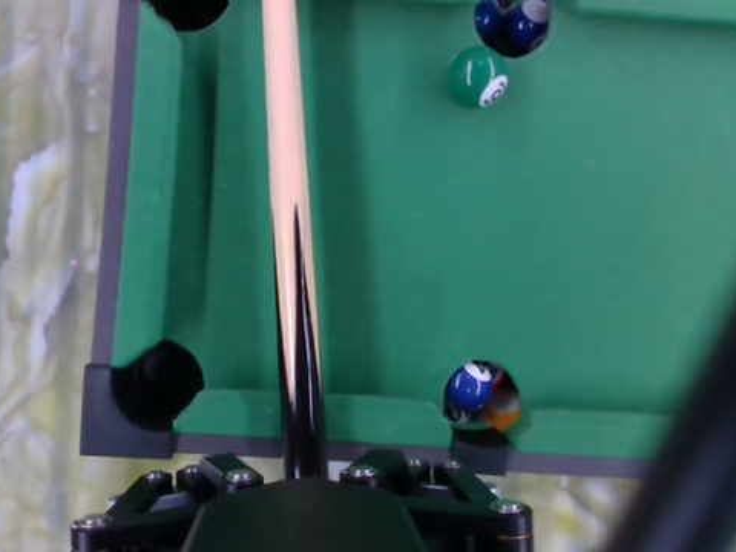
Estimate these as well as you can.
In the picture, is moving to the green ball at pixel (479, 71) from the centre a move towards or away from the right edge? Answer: Towards.
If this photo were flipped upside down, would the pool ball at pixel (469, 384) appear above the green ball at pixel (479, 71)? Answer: Yes.
